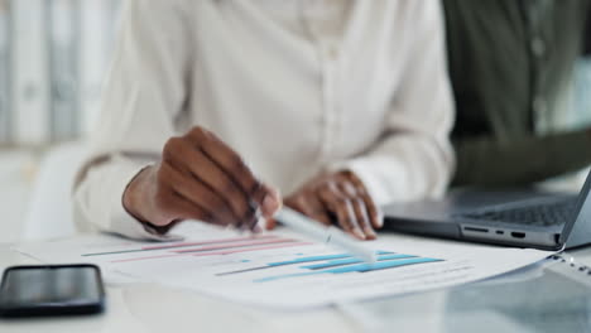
Okay, the white pen versus the point at (x=363, y=215): which one's closer to the camera? Answer in a sentence.

The white pen sits closer.

Please identify which of the point at (x=330, y=192) and the point at (x=217, y=173) is nearest the camera. Answer in a sentence.

It looks like the point at (x=217, y=173) is nearer.

What depth would a depth sensor at the camera report for the point at (x=161, y=187)? Answer in a sentence.

That's 731mm.

